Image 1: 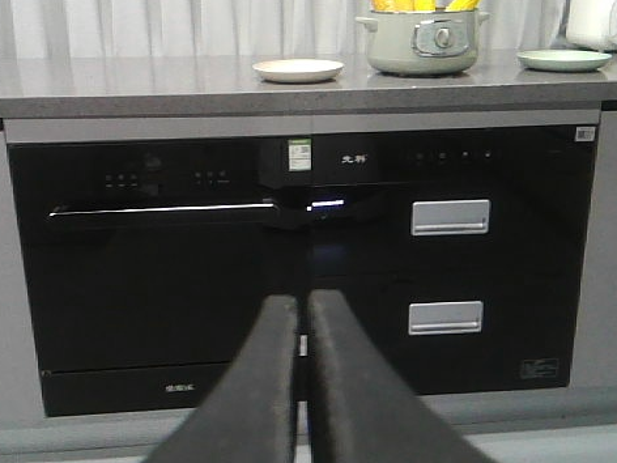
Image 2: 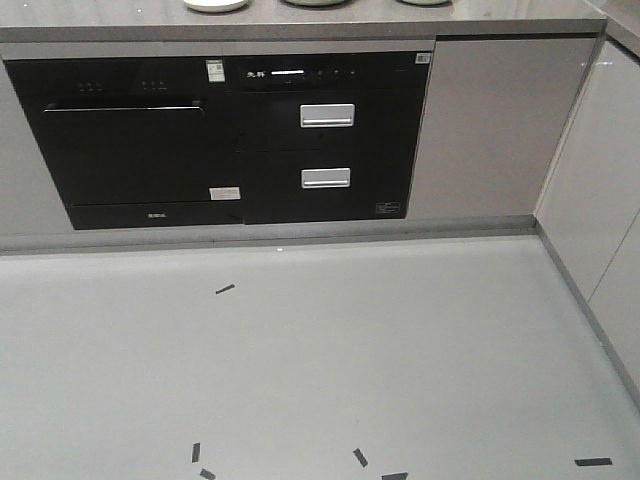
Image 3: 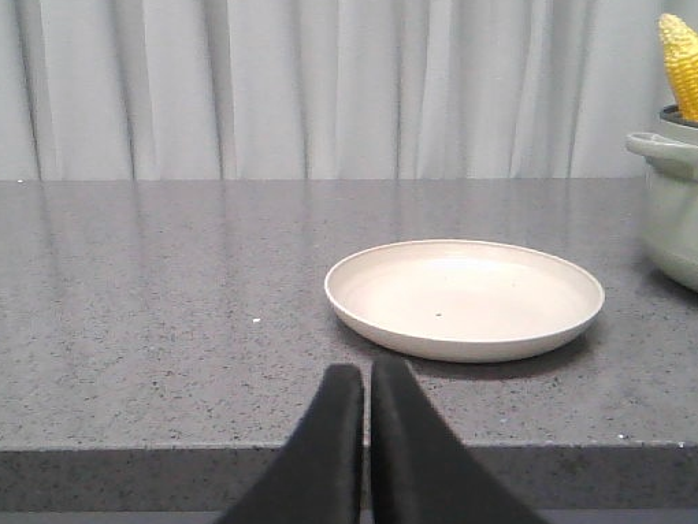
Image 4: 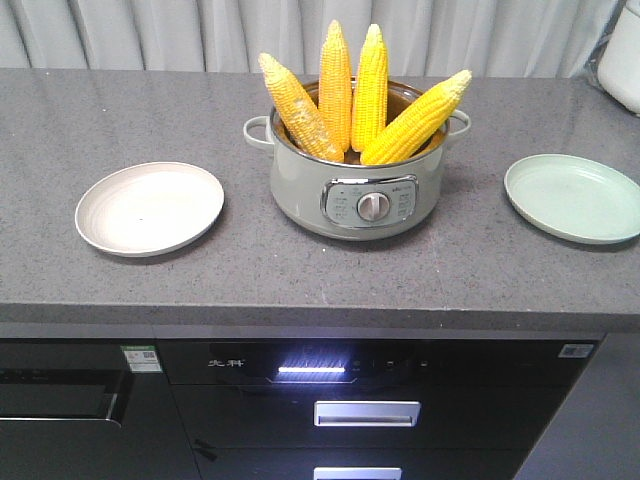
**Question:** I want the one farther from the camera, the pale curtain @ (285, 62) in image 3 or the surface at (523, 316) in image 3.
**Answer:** The pale curtain @ (285, 62) in image 3 is the more distant one.

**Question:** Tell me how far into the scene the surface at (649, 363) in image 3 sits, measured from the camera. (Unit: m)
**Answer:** Its depth is about 0.42 m.

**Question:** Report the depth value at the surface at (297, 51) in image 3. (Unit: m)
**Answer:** 0.90 m from the camera.

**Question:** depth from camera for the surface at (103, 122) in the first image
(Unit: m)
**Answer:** Depth: 1.21 m.

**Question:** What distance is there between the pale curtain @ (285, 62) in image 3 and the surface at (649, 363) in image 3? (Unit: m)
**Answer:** approx 0.64 m

